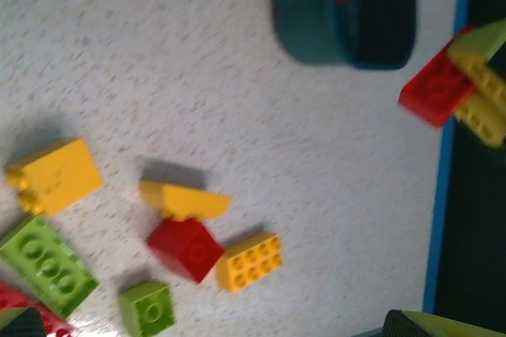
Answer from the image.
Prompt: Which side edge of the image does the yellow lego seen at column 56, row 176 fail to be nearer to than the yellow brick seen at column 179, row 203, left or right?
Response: Right

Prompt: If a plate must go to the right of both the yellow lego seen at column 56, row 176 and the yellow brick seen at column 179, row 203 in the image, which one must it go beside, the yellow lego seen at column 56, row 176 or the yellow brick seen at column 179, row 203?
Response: The yellow brick

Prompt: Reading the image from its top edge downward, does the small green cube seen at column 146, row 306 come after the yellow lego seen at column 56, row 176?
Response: Yes

